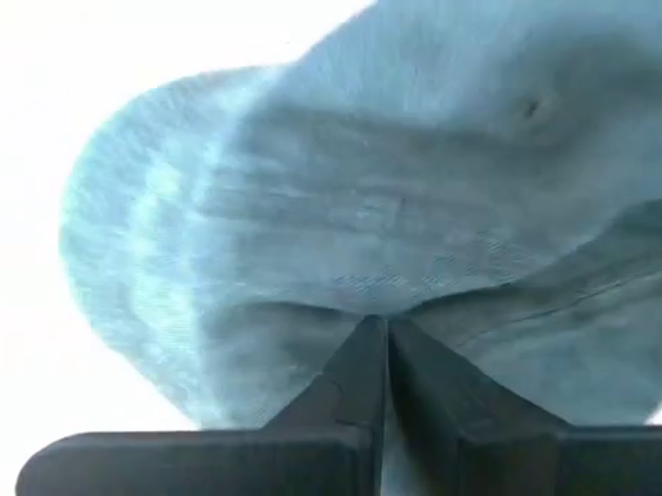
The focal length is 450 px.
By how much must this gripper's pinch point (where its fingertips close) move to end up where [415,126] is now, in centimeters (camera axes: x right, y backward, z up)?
(1.4, -2.4, 5.7)

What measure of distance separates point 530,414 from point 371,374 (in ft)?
0.081

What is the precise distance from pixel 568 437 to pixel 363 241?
0.109 m

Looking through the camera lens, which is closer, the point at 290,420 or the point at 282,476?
the point at 282,476

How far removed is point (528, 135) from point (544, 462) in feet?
0.386

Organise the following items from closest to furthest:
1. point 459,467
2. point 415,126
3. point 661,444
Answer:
point 661,444
point 459,467
point 415,126

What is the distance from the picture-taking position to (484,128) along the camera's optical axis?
0.436ft

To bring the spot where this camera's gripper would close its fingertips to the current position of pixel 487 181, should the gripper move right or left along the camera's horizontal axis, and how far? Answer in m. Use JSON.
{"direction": "right", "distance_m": 0.036}

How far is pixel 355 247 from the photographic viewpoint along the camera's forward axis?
0.467 ft

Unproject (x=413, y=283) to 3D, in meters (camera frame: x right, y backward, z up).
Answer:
(0.026, -0.139, -0.011)

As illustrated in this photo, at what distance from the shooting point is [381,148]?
0.445ft

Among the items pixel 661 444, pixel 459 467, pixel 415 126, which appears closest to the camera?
pixel 661 444

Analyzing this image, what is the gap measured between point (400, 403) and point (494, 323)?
2.62 inches

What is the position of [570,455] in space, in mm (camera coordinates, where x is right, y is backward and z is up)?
(19, -34, -16)

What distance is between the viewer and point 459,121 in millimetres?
132

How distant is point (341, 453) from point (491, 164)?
0.392 feet

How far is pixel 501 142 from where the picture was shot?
13.4 cm

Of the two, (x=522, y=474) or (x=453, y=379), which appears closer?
(x=522, y=474)

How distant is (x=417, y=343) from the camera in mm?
87

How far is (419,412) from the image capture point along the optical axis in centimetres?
7.4

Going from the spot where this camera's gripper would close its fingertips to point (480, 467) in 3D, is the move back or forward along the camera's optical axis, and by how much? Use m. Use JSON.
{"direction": "back", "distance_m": 0.058}

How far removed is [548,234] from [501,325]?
1.26 inches

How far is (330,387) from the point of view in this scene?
0.069m

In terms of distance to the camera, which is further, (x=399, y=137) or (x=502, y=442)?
(x=399, y=137)

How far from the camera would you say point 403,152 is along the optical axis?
0.443 feet

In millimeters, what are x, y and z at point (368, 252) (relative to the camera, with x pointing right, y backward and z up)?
(12, -141, -2)

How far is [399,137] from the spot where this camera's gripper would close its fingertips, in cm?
6.0
